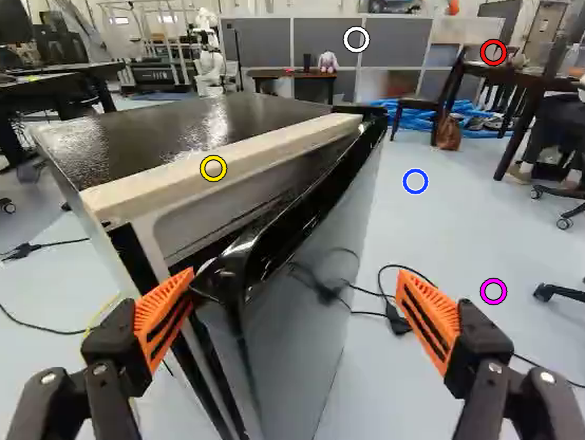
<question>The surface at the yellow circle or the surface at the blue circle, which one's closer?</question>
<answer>Of the surface at the yellow circle and the surface at the blue circle, the one nearer the lens is the surface at the yellow circle.</answer>
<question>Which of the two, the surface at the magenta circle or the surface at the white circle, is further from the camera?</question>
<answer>Seen from the camera, of the surface at the magenta circle and the surface at the white circle the further one is the surface at the white circle.</answer>
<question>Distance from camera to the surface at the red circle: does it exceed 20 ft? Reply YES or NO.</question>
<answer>NO.</answer>
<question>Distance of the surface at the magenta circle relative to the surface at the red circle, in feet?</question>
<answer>distance from the surface at the red circle to the surface at the magenta circle is roughly 12.0 ft</answer>
